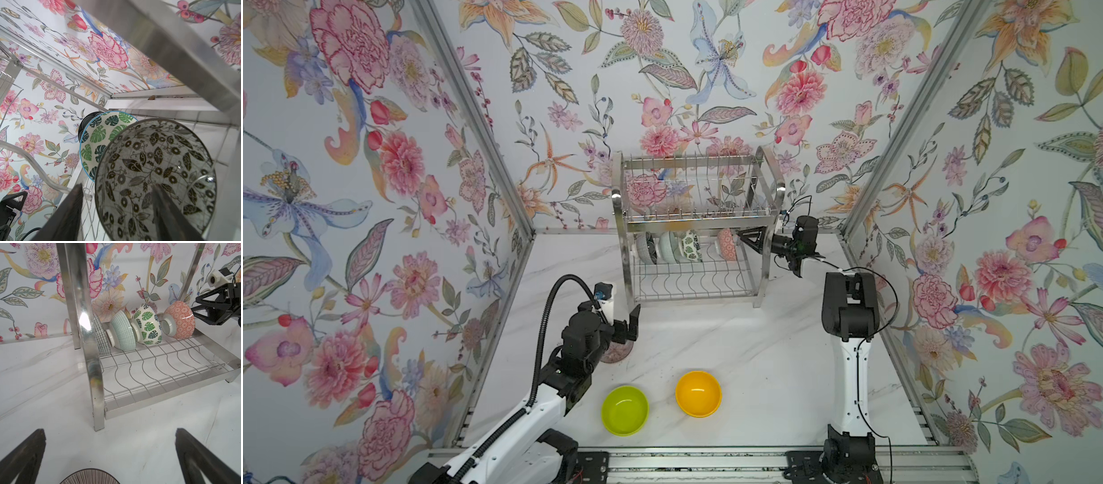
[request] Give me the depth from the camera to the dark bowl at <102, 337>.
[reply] About 0.318m from the camera.
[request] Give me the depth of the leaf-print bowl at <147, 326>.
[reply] About 0.359m from the camera.
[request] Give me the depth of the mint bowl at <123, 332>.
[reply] About 0.343m from the camera.
